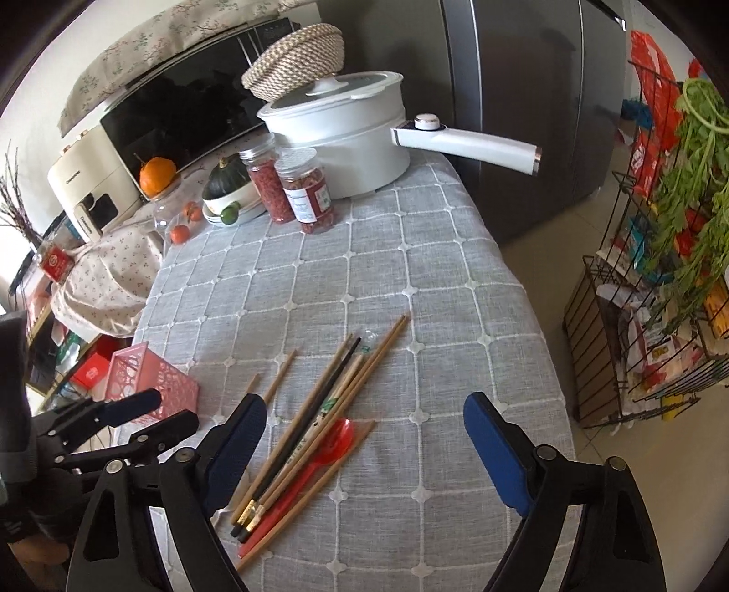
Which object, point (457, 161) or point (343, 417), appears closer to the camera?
point (343, 417)

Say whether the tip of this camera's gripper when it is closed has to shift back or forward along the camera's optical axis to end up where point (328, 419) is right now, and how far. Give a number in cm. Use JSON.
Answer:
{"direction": "forward", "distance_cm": 10.8}

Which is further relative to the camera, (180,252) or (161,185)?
(180,252)

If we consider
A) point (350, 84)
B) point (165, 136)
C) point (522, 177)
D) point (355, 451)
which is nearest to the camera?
point (355, 451)

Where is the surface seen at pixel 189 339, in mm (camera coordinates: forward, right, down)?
(338, -249, 28)

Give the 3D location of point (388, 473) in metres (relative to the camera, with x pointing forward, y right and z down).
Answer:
(0.211, 0.019, 0.129)

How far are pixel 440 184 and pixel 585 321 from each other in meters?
0.364

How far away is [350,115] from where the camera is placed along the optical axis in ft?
0.957

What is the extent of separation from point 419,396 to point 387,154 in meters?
0.338

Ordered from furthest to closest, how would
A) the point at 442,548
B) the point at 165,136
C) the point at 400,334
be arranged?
the point at 165,136
the point at 400,334
the point at 442,548

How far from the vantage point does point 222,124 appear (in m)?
0.429

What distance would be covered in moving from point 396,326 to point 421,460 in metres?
0.132

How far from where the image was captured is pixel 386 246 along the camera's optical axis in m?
0.351

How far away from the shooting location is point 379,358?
26.6 centimetres

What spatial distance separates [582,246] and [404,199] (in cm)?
65.5

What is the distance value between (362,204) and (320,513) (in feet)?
1.328

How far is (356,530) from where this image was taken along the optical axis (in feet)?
0.612

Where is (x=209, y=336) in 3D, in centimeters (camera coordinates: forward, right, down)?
(33.3, -21.0, 2.1)

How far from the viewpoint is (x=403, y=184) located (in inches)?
16.37

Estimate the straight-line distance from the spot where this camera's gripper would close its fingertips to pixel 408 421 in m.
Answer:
0.122

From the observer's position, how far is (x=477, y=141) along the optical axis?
28.5cm

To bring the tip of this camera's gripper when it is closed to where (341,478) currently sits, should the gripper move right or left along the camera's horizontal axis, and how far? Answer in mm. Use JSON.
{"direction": "left", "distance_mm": 23}

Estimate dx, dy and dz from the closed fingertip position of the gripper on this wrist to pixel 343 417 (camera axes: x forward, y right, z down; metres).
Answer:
(0.118, -0.022, 0.053)

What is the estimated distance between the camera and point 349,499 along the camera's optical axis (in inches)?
8.00

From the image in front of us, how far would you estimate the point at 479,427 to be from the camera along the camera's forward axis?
9.1 centimetres

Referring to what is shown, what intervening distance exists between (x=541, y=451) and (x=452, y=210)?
360 millimetres
